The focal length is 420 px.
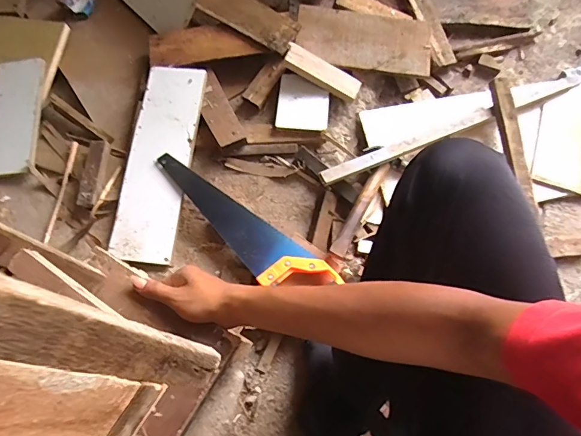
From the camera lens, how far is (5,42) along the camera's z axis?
0.948m

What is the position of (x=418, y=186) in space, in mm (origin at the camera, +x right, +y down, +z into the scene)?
(143, -36, 475)

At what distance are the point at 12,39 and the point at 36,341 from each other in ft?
3.276

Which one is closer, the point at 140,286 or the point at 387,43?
the point at 140,286

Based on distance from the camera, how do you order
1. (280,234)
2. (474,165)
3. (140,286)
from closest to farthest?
(474,165) < (140,286) < (280,234)

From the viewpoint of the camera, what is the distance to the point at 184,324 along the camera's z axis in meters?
0.516

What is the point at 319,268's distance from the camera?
0.735 meters

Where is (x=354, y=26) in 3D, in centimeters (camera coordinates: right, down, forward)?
(13.5, -40.3, 89.0)

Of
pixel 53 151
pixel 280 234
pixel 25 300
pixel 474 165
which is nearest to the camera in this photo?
pixel 25 300

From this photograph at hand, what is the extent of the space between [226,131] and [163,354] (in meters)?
0.576

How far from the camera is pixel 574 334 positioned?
0.913ft

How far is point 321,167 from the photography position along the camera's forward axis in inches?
32.55

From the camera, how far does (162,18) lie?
0.972 m

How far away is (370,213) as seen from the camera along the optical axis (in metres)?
0.814

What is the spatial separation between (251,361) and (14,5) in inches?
39.47

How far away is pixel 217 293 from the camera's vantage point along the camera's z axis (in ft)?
1.628

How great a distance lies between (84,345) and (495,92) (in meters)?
0.880

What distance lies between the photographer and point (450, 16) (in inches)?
38.40

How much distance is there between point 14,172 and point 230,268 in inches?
20.07

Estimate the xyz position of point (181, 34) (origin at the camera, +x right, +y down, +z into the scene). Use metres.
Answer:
(-0.243, -0.411, 0.937)

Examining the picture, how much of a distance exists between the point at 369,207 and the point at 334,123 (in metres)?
0.202

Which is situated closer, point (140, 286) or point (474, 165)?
point (474, 165)
